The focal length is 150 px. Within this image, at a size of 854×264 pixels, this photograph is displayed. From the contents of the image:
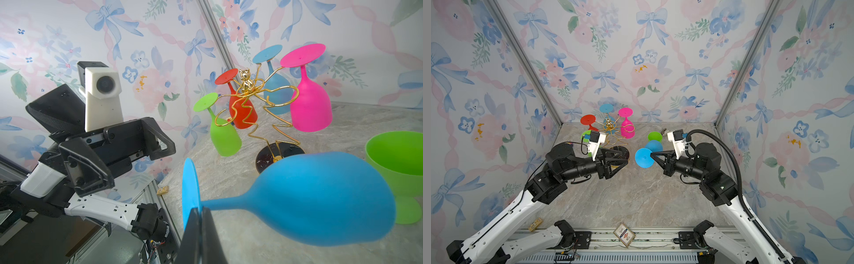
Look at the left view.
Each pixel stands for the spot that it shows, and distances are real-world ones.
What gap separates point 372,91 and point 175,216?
778mm

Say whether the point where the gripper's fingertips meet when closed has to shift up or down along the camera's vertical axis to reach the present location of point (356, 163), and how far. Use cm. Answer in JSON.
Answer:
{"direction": "up", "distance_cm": 2.4}

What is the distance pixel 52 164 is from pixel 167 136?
0.247m

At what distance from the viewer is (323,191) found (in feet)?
0.379

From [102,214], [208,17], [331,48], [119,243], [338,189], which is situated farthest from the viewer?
[208,17]

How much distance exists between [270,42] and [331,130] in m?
0.393

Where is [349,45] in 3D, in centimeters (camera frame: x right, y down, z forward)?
(44.2, -23.9, 43.6)

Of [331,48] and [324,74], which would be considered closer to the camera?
[331,48]

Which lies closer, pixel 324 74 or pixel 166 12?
pixel 324 74

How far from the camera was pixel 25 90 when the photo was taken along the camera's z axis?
498 millimetres

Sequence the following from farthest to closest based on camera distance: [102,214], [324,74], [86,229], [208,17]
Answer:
[86,229] → [208,17] → [324,74] → [102,214]

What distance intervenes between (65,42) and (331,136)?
3.064 ft

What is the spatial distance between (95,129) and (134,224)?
363 millimetres

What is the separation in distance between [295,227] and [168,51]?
749 millimetres

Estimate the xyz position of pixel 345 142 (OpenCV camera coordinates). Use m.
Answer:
(0.430, 0.029, 0.437)

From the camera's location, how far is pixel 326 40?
47.1 cm

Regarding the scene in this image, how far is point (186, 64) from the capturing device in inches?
29.66

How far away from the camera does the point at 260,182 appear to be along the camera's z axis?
0.134 metres

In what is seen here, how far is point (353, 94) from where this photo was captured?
50.7 cm

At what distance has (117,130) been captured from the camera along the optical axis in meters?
0.209

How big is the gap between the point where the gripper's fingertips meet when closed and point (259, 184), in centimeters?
6.7

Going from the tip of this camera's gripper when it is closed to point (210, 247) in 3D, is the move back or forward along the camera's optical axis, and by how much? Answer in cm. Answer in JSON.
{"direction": "back", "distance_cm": 3.1}

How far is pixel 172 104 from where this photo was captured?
764 millimetres

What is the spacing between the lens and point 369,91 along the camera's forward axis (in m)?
0.471

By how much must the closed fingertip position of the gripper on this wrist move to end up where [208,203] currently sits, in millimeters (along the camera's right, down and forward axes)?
(7, 5, 27)

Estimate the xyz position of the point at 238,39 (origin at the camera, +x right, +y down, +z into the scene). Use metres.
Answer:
(0.188, -0.423, 0.719)

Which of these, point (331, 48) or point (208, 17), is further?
point (208, 17)
